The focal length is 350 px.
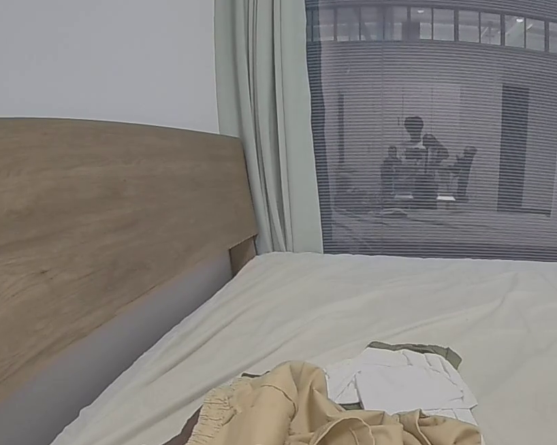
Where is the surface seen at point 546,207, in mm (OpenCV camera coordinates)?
(1148, -130, 1291)

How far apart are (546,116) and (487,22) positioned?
0.47 meters

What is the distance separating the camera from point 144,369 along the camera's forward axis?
65.1cm

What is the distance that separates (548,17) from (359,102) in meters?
0.90

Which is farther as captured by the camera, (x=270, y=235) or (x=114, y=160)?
(x=270, y=235)

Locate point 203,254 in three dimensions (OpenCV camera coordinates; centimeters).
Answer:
(-21.9, 8.9, 107.3)

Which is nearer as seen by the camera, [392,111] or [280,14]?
[280,14]

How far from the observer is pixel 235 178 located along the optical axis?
134.8 cm

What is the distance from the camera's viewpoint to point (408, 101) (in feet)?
4.64

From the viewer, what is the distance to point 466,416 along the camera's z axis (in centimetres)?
38.9

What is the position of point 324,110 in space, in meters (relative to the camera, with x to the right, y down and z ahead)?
(0.177, -0.477, 1.527)

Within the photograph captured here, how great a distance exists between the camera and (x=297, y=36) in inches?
51.19

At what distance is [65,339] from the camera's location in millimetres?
577

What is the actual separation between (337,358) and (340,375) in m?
0.10

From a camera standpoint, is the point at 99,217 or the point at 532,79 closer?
the point at 99,217

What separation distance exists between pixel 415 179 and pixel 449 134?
9.46 inches

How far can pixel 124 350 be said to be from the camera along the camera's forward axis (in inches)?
28.92

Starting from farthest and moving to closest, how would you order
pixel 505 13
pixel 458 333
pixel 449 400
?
pixel 505 13 → pixel 458 333 → pixel 449 400

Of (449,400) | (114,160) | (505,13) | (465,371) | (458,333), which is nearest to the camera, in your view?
(449,400)

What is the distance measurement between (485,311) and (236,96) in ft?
3.80

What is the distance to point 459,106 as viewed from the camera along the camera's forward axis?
1.35 metres

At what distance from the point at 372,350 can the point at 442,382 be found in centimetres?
17.2

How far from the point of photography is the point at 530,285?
2.899ft
